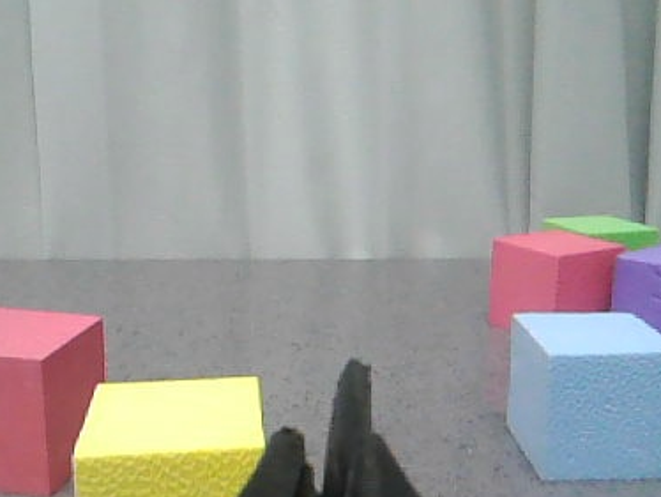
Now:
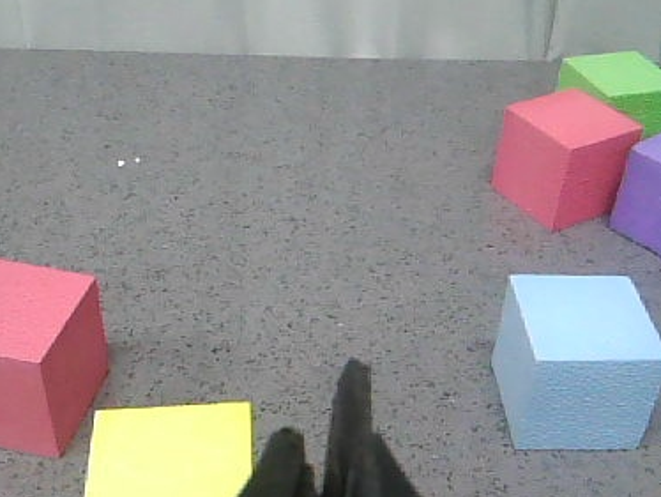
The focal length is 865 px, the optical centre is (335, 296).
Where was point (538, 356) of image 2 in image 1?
[550, 353]
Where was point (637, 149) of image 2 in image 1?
[620, 257]
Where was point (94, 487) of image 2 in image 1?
[93, 424]
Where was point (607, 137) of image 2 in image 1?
[591, 250]
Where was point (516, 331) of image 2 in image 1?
[526, 352]
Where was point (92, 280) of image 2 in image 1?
[99, 319]
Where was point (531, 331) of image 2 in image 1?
[539, 339]
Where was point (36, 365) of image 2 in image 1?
[38, 363]
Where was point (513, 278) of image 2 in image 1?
[517, 317]
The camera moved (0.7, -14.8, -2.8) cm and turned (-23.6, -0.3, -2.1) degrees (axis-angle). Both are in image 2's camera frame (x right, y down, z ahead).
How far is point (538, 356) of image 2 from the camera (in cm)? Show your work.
In image 1: (550, 353)
Lens distortion: small
Without the rotation = (550, 353) rotated by (23.6, 0.3, 2.1) degrees = (572, -7)
Parallax in y = -7 − 356 = -363 px
Pixels from centre = -7 − 296 = -303 px
Depth = (focal length × move down − pixels from centre × move ahead) ÷ parallax = (865 × (-14.8) − (-303) × (-2.8)) ÷ (-363) = (-12802 − 848.4) ÷ (-363) = -13650.4 ÷ (-363) = 37.6 cm
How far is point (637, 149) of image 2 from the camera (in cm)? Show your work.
In image 1: (620, 257)
Lens distortion: small
Without the rotation = (620, 257) rotated by (23.6, 0.3, 2.1) degrees = (665, -117)
Parallax in y = -117 − 149 = -266 px
Pixels from centre = -117 − 296 = -413 px
Depth = (focal length × move down − pixels from centre × move ahead) ÷ parallax = (865 × (-14.8) − (-413) × (-2.8)) ÷ (-266) = (-12802 − 1156.4) ÷ (-266) = -13958.4 ÷ (-266) = 52.5 cm
